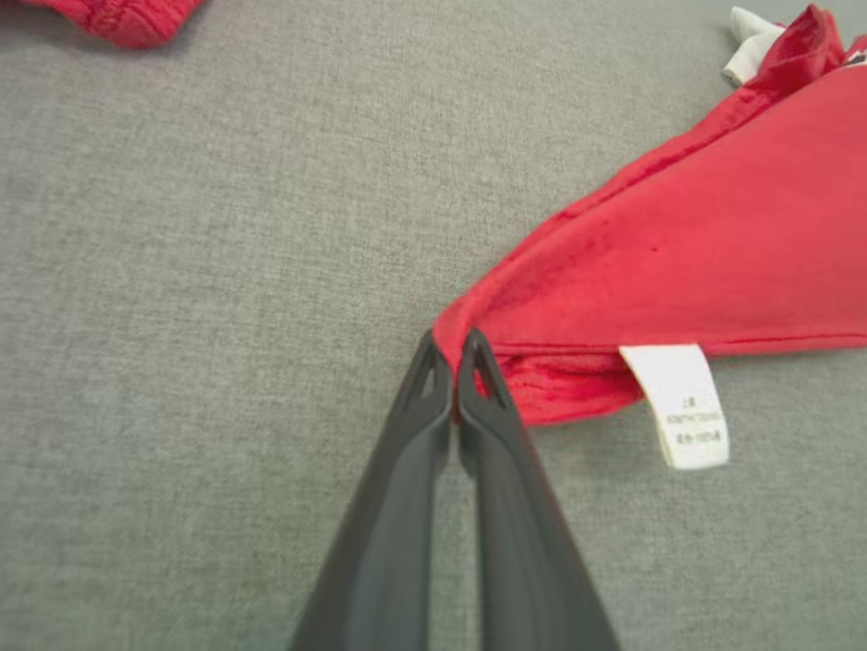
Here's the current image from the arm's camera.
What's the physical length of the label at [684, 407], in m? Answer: around 0.032 m
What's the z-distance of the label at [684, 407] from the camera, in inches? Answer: around 4.3 in
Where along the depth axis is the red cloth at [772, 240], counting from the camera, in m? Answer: around 0.152 m
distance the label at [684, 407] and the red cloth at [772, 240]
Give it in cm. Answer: around 8.4 cm
